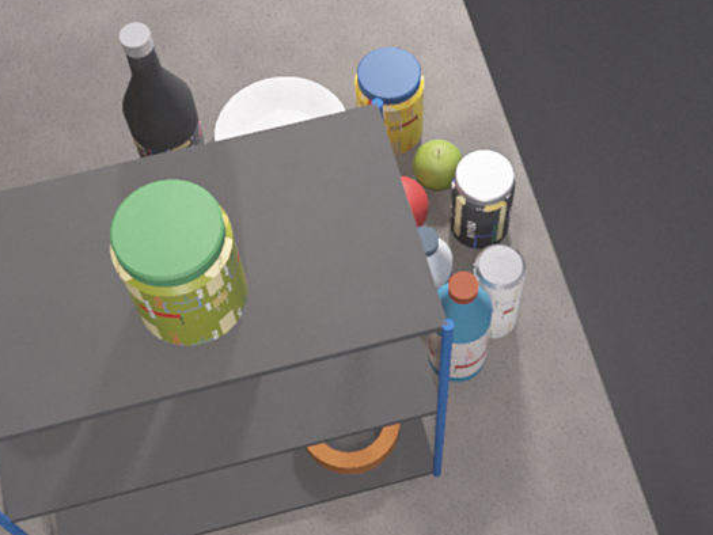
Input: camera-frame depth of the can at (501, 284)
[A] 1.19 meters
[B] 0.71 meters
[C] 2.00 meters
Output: A
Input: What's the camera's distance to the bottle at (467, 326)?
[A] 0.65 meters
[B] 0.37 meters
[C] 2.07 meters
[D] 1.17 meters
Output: D
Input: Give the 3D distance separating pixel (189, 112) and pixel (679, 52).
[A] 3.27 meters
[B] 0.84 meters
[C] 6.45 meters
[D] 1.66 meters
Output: D
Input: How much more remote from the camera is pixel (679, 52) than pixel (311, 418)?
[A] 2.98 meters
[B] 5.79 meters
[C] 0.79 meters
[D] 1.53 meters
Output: D
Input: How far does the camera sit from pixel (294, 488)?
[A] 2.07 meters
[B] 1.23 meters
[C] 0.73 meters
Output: B
